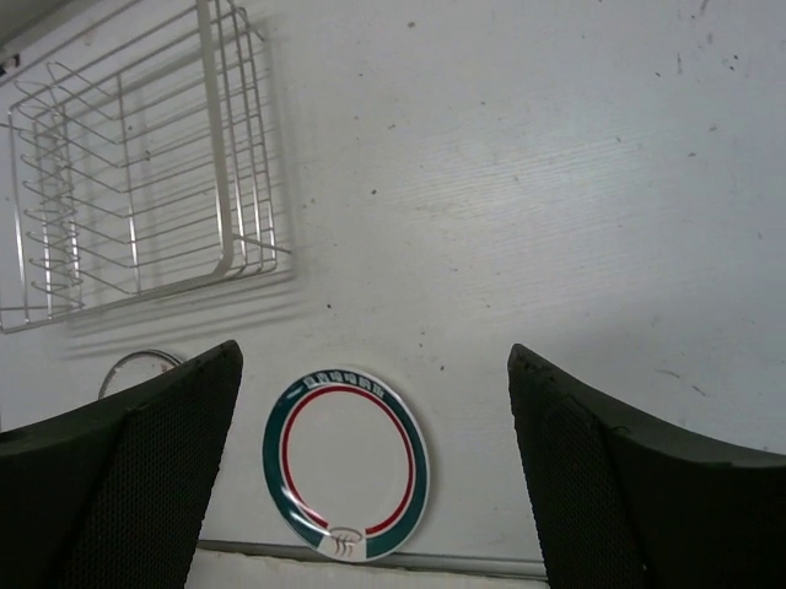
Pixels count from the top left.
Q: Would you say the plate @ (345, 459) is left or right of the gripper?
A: left
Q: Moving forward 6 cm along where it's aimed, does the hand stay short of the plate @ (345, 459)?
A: Yes
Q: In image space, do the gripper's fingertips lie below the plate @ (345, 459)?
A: No
